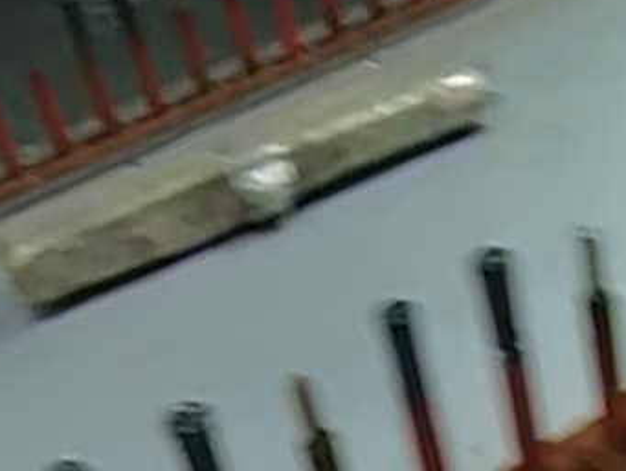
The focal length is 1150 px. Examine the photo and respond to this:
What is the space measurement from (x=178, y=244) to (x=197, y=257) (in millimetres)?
20

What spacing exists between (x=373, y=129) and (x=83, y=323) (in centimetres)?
27.1

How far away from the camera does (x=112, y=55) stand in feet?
3.570

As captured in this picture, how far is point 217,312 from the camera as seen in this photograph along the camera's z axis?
0.915m

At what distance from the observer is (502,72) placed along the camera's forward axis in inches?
37.57

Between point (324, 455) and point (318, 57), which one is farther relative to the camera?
point (318, 57)

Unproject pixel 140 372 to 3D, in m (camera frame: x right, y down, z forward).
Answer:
(-0.140, 0.111, 0.931)

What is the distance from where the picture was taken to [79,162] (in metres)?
1.043

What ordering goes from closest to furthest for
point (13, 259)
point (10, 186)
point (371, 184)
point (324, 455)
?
1. point (324, 455)
2. point (13, 259)
3. point (371, 184)
4. point (10, 186)

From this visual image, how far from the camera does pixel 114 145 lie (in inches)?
41.12

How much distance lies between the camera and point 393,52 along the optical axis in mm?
1159

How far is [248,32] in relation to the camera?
1.143m

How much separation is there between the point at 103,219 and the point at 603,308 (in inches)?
17.00

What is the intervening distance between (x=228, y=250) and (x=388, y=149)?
14.9cm

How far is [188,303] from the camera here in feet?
2.957

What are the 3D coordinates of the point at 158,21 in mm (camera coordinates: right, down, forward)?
(-143, -199, 1056)

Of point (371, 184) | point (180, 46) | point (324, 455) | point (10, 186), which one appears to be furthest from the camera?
point (180, 46)

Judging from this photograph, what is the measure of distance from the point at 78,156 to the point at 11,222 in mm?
85

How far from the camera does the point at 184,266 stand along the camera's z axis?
34.91 inches

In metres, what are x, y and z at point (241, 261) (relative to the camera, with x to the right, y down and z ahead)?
(-0.056, 0.020, 0.905)

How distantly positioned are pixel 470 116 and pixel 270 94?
0.251 metres

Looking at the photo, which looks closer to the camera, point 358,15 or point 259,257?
point 259,257
